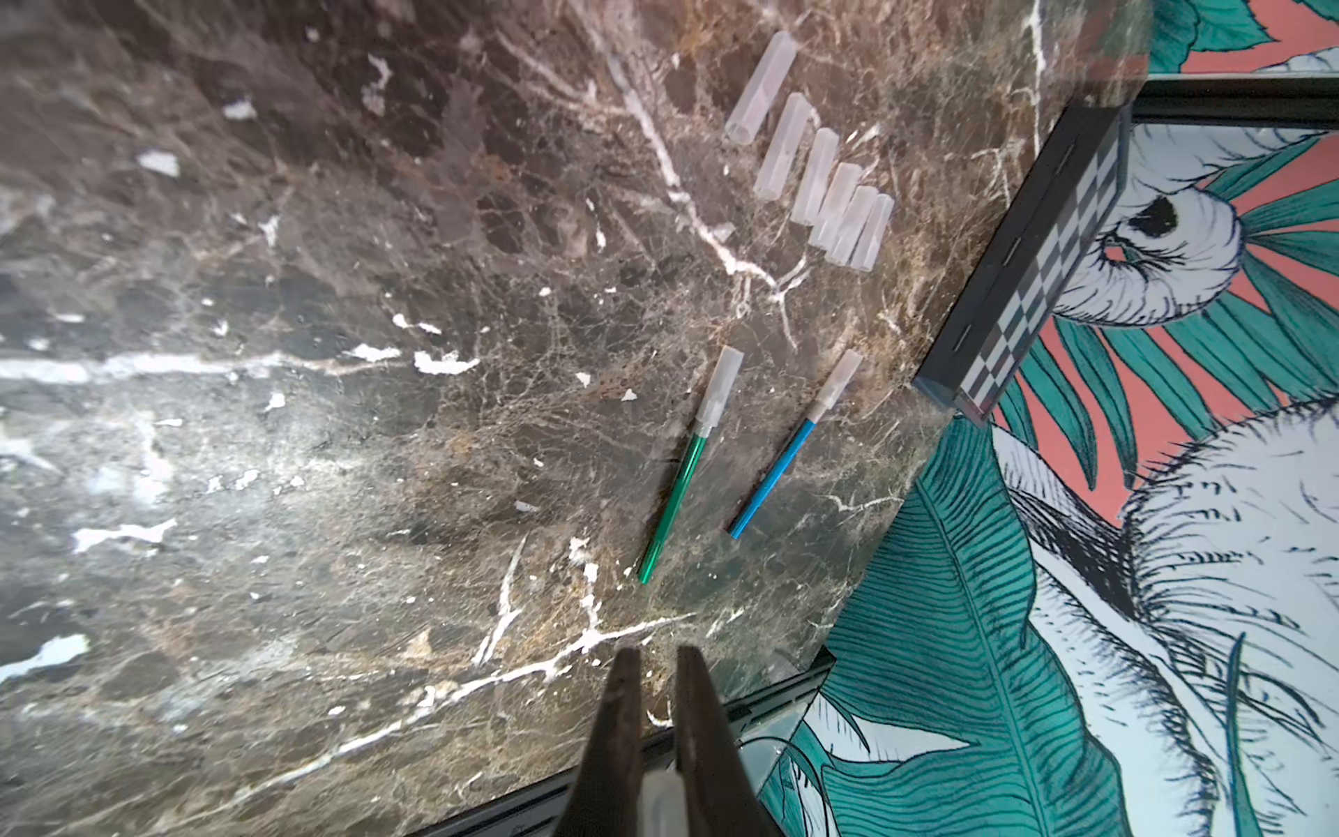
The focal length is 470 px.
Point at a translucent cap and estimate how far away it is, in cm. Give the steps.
Pixel: (727, 364)
Endpoints: (701, 435), (734, 349)
Size in the image = √((734 - 701)² + (435 - 349)²) = 92 px
Physical size ≈ 4.7 cm
Distance = focal length × physical size / size in the image = 470 × 4.7 / 92 = 24.0 cm
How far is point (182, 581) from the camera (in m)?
0.14
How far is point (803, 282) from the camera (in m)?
0.27
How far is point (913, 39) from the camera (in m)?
0.24
